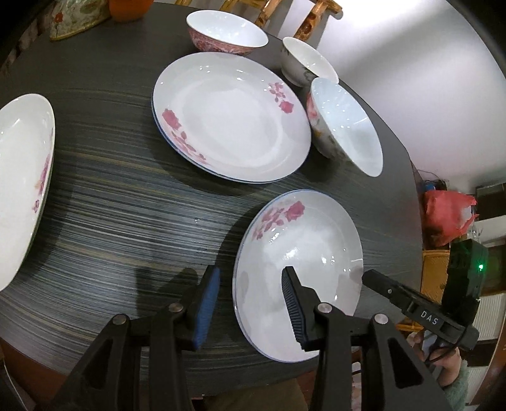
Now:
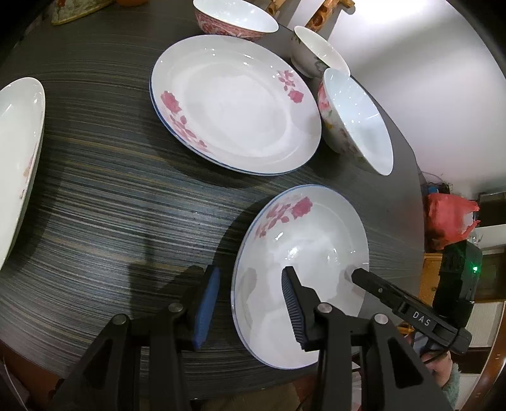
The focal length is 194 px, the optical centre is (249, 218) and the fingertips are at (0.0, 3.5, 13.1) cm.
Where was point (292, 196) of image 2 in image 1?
[285, 201]
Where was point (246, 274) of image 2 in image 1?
[245, 273]
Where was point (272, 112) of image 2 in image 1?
[265, 123]
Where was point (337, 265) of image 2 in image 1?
[333, 264]
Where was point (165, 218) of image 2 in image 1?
[170, 224]
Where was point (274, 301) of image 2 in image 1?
[275, 300]
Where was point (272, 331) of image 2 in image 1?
[275, 328]
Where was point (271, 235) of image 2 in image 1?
[267, 237]
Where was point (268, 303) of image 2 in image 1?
[269, 302]
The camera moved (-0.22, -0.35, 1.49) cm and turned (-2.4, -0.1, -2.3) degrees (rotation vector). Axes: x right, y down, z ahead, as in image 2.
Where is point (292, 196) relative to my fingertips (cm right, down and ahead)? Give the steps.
Match in image 1: (285, 201)
Lens distortion: small
Without the rotation = (285, 201) rotated by (2.4, 0.1, 2.3) degrees = (286, 194)
Parallax in x = 286 - 292 = -6 px, too small to triangulate
Estimated depth ≈ 15.4 cm
Right of the camera = (x - centre x) × depth / focal length = (292 - 249) × 15.4 / 194 = 3.4 cm
Down from the camera = (y - centre y) × depth / focal length = (196 - 218) × 15.4 / 194 = -1.7 cm
Offset = (right, down, depth) - fingertips = (3.4, -1.7, 15.4) - (0.0, 3.5, 13.1) = (3.4, -5.2, 2.3) cm
Between the fingers? no
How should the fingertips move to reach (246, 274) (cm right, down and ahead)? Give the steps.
Match in image 1: (245, 273)
Lens distortion: small
Without the rotation = (245, 273) rotated by (2.4, 0.1, 2.3) degrees = (243, 264)
Parallax in y = 264 - 274 = -10 px
Pixels from centre = 264 - 218 = 46 px
Depth = (focal length × move down - pixels from centre × move ahead) / parallax = (194 × (-0.35) - 46 × 1.49) / (-10) = (-67.9 - 68.54) / (-10) = -136.44 / (-10) = 13.6 cm
Right of the camera = (x - centre x) × depth / focal length = (246 - 249) × 13.6 / 194 = -0.2 cm
Down from the camera = (y - centre y) × depth / focal length = (274 - 218) × 13.6 / 194 = 3.9 cm
Offset = (right, down, depth) - fingertips = (-0.2, 3.9, 13.6) - (0.0, 3.5, 13.1) = (-0.2, 0.4, 0.5) cm
Between the fingers? yes
